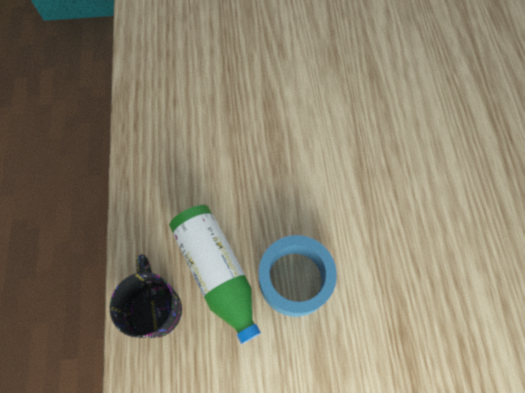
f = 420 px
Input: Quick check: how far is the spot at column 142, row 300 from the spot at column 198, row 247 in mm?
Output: 119
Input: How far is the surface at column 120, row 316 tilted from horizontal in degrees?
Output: 88
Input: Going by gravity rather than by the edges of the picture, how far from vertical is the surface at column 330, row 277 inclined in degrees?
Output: 89
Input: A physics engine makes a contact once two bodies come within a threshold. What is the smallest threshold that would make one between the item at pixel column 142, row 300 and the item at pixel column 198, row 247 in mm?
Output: 30
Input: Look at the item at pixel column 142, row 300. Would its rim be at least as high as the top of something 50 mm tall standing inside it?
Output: yep
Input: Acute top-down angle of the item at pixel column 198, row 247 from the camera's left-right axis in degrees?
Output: 61
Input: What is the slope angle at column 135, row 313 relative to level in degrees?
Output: 0
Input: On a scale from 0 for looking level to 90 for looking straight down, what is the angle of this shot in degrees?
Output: 69
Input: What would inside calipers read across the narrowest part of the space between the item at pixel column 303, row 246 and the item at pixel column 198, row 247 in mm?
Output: 12
